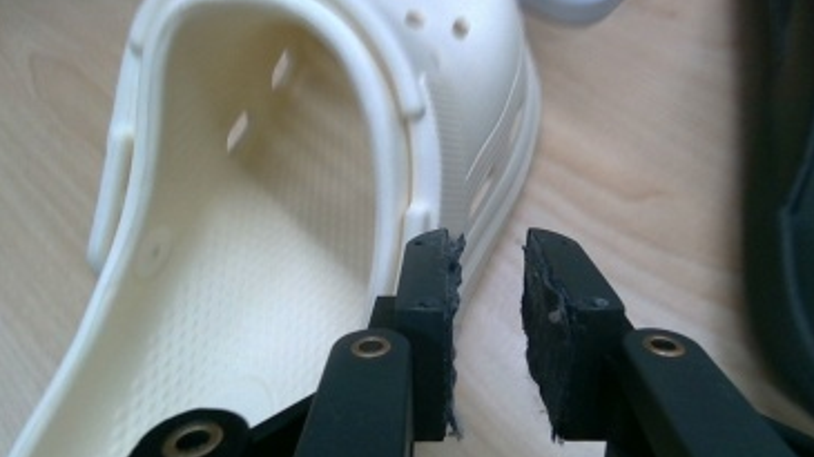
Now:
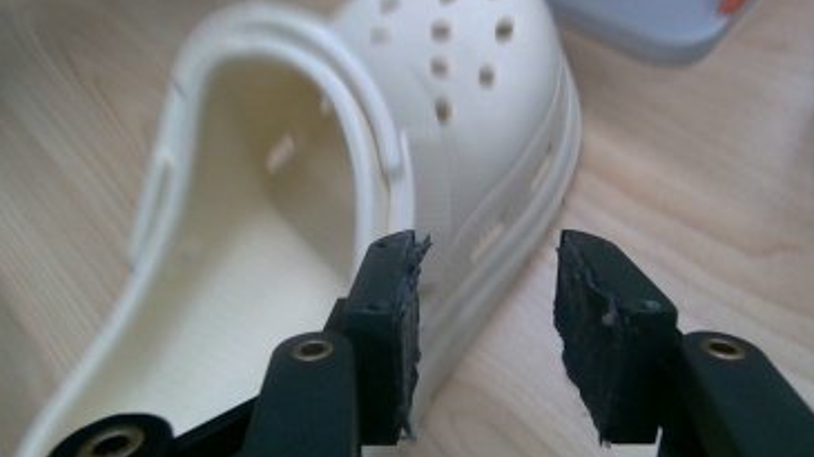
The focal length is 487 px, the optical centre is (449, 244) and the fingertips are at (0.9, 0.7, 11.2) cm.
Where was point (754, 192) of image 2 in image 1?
[634, 143]
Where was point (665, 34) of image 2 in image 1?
out of view
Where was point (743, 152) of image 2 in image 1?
[628, 106]
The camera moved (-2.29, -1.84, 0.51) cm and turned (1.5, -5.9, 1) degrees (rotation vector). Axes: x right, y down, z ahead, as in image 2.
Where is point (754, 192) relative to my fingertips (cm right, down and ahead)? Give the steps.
In image 1: (634, 143)
Lens distortion: small
Corrected for the turn = (634, 143) rotated by (-1.5, 5.9, -1) degrees = (691, 148)
Disparity in x = 691 - 754 = -63 px
Pixels from centre = 691 - 449 = 242 px
Depth = (focal length * move right - pixels from centre * move ahead) / disparity = (487 * (-2.29) - 242 * 0.51) / (-63) = (-1115.23 - 123.42) / (-63) = -1238.65 / (-63) = 19.7 cm
Right of the camera: about 12.5 cm
Down from the camera: about -2.1 cm
Offset = (right, down, depth) - fingertips = (12.5, -2.1, 19.7) - (0.9, 0.7, 11.2) = (11.6, -2.8, 8.5) cm
Between the fingers? no
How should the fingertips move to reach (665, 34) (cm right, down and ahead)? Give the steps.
In image 1: out of view, so can't triangulate
Depth by eye: about 22.2 cm
Right of the camera: about 10.0 cm
Down from the camera: about -9.7 cm
Offset = (right, down, depth) - fingertips = (10.0, -9.7, 22.2) - (0.9, 0.7, 11.2) = (9.1, -10.4, 11.0) cm
Between the fingers? no
